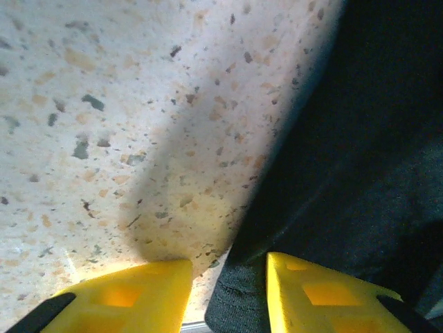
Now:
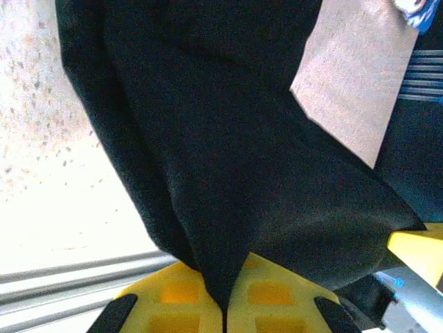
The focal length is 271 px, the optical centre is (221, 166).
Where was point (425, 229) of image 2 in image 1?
moved
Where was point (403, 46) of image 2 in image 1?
out of view
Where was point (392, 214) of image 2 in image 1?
moved
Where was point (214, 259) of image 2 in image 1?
on the gripper
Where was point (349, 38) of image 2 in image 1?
out of view
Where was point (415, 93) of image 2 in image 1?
out of view
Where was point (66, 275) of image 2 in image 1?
out of view
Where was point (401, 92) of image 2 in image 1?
out of view
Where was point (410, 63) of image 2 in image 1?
out of view
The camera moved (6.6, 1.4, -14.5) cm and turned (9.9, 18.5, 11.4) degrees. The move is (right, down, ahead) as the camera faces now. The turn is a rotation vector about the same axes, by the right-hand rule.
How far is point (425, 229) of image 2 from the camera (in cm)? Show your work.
Same point in image 1: it moved, so can't triangulate
Estimated depth ≈ 21.4 cm
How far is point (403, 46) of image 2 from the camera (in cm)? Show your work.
Same point in image 1: out of view, so can't triangulate
Estimated depth ≈ 59.4 cm
